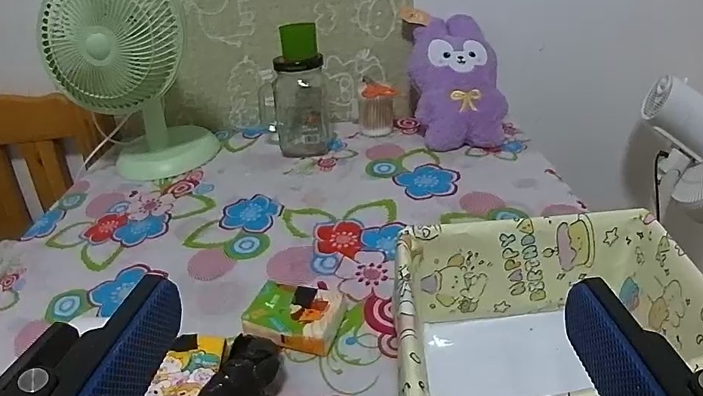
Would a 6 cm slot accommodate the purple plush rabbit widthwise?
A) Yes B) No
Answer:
B
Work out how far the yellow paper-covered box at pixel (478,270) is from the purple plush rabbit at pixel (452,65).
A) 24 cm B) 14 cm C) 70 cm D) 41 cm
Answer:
D
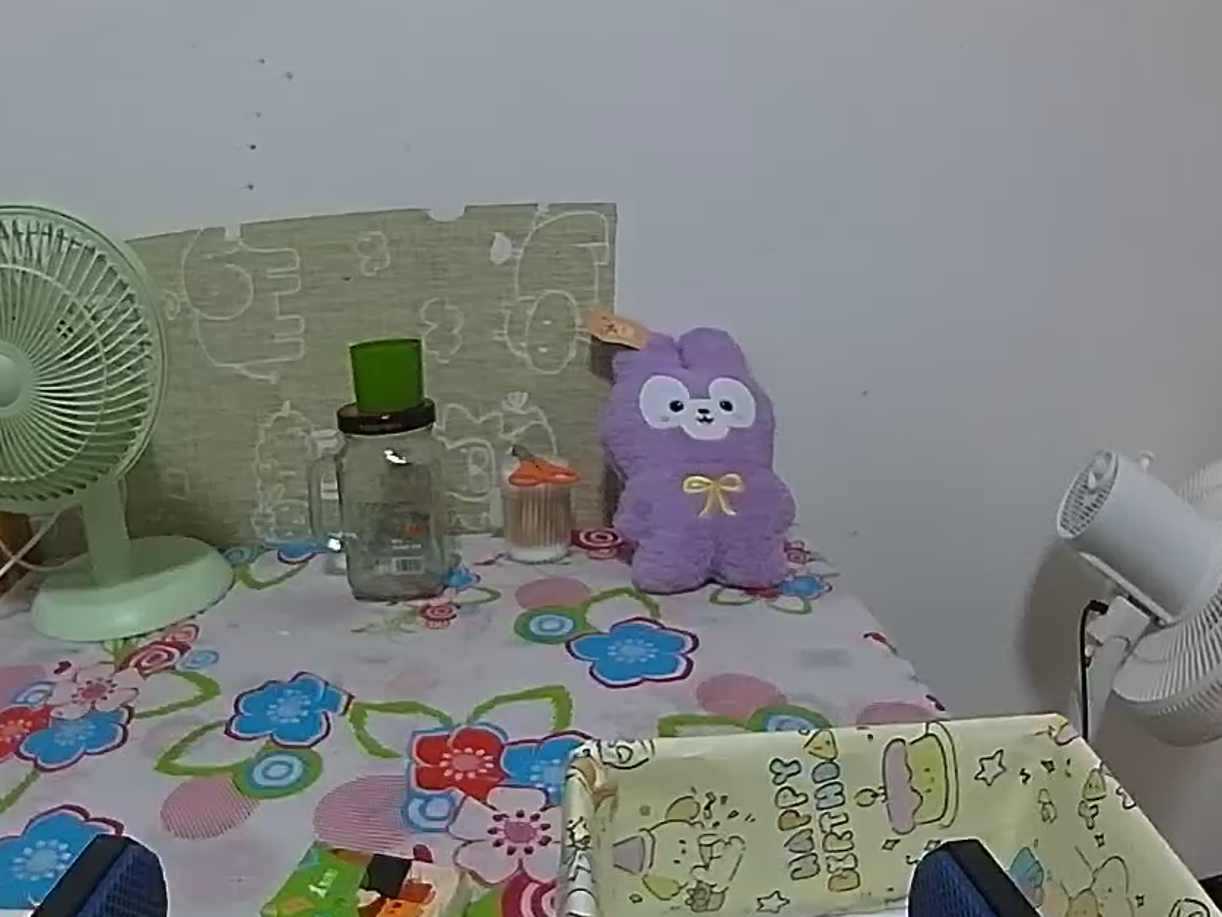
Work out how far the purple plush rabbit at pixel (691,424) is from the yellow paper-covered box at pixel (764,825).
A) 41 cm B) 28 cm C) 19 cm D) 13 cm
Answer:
A
